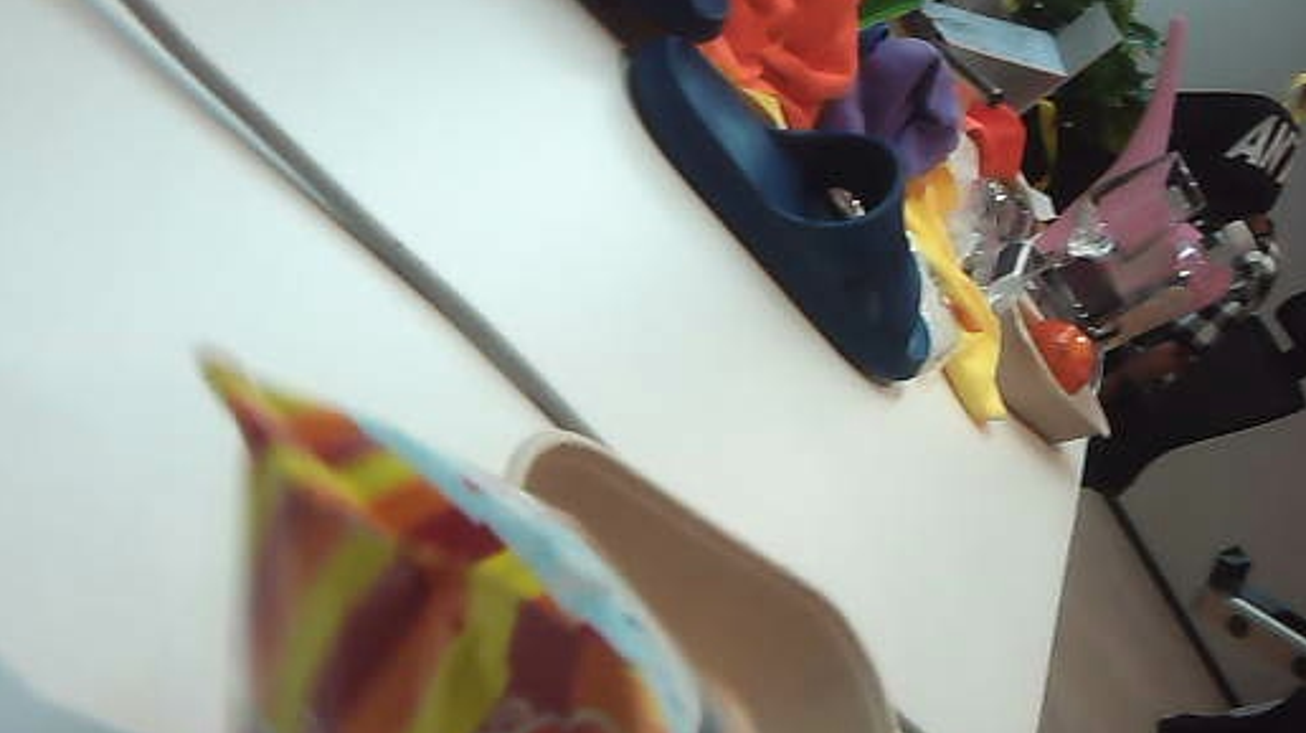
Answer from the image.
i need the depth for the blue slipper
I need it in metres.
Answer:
0.667
